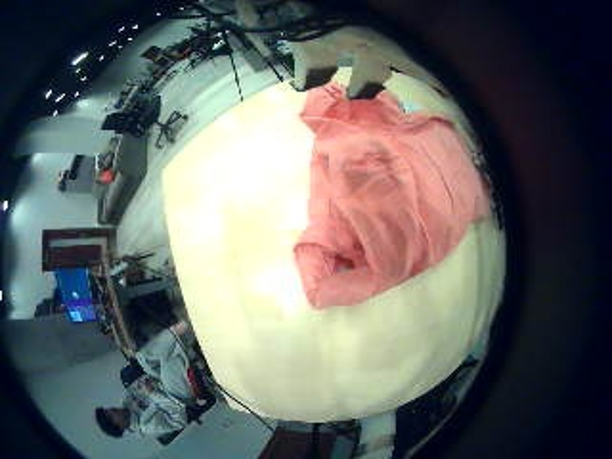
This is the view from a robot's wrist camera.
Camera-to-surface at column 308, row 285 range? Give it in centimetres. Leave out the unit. 11.5
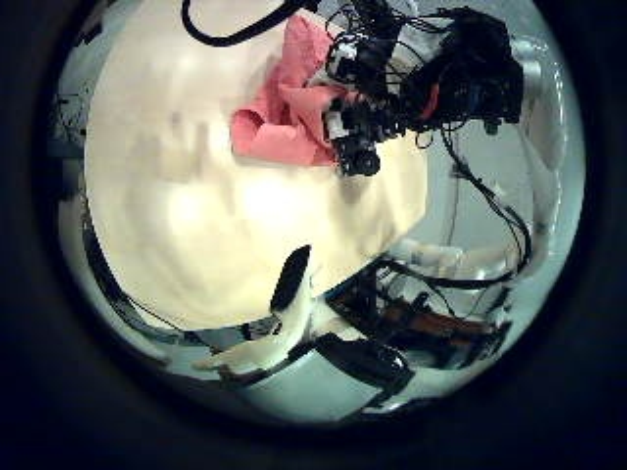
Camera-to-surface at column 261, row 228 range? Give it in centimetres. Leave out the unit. 22.8
